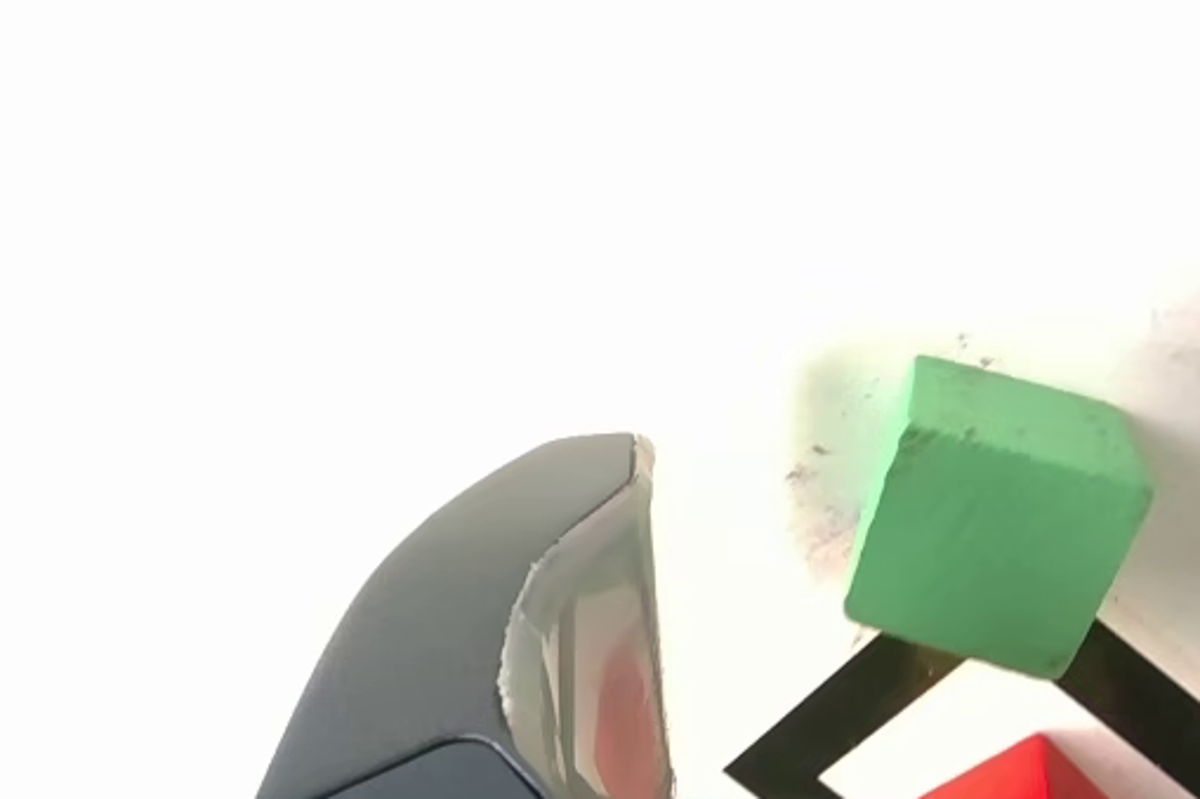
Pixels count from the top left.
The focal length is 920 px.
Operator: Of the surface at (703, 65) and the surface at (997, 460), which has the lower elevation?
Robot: the surface at (703, 65)
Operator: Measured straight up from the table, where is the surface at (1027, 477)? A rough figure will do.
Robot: 0.04 m
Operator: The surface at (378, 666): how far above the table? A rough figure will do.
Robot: 0.13 m
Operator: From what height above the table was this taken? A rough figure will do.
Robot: 0.19 m
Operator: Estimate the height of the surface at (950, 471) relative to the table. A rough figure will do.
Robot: 0.04 m
